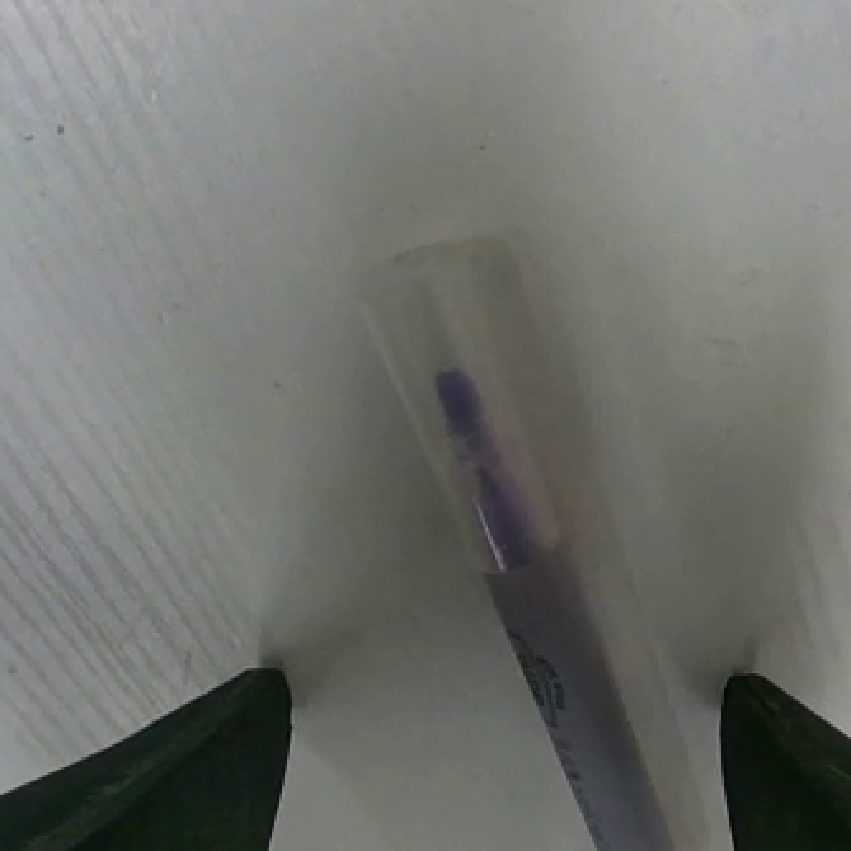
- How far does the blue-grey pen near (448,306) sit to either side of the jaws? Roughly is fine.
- Left: 5 mm.
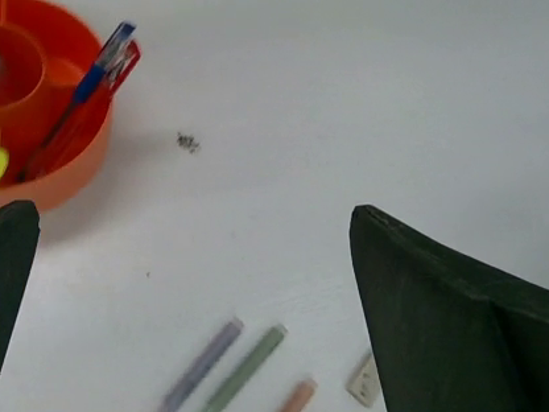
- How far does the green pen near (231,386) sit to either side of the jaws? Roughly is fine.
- Right: 21 mm.
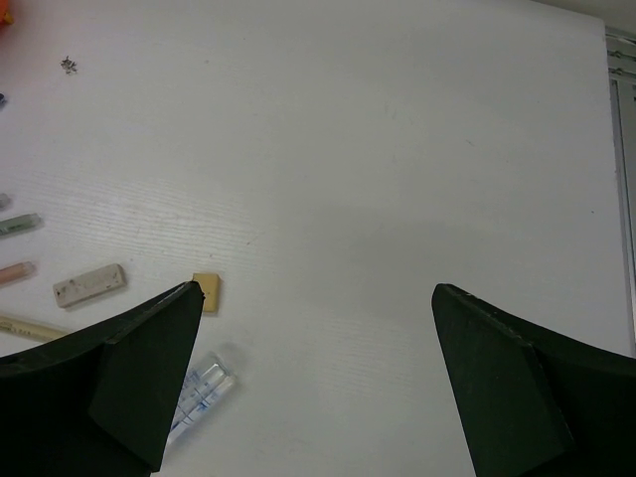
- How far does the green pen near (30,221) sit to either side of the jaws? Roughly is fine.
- Left: 253 mm.
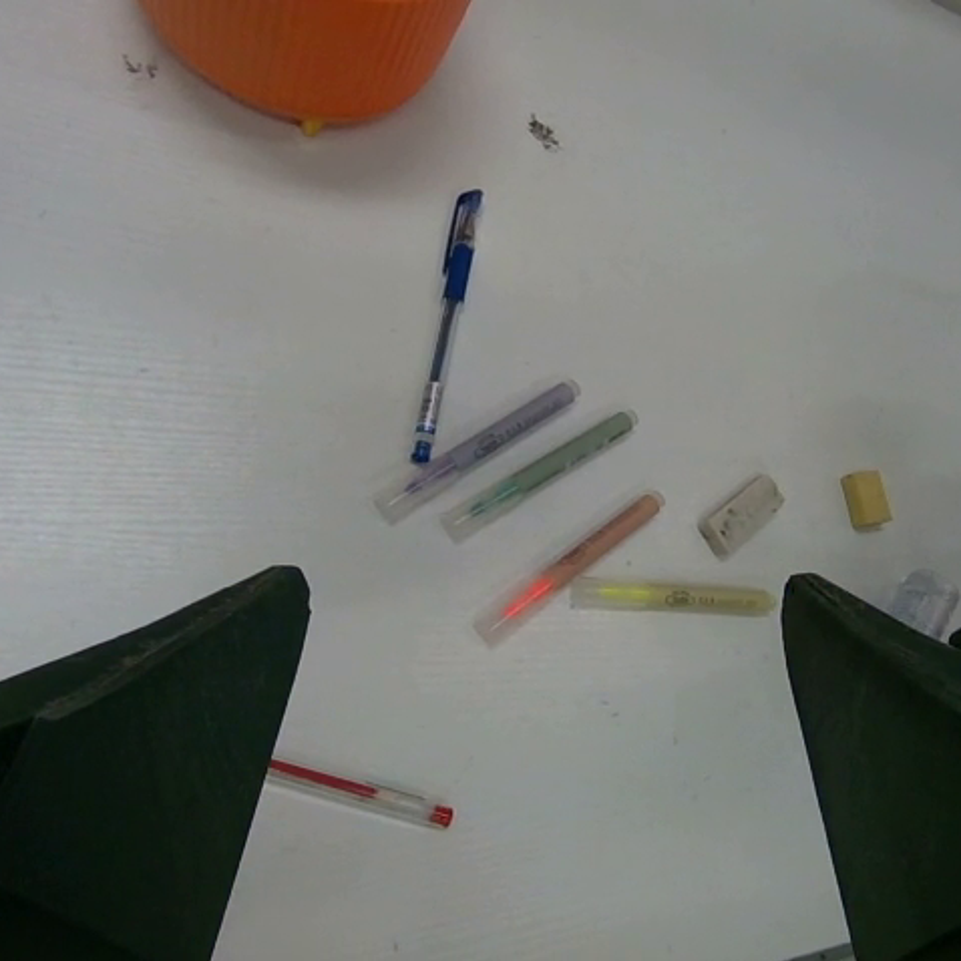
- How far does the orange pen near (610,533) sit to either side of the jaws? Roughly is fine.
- Right: 25 mm.
